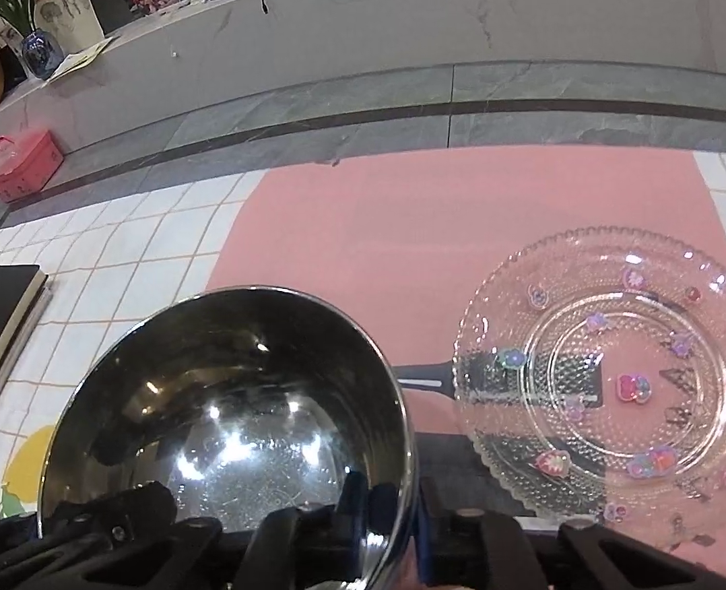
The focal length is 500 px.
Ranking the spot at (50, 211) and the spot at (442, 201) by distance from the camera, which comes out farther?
spot at (50, 211)

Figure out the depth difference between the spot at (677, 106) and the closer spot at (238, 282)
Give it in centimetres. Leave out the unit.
65.6

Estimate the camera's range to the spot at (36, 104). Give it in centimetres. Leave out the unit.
142.1

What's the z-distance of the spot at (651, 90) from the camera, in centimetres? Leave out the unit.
99.2

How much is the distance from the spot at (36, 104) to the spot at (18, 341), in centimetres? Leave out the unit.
160.3

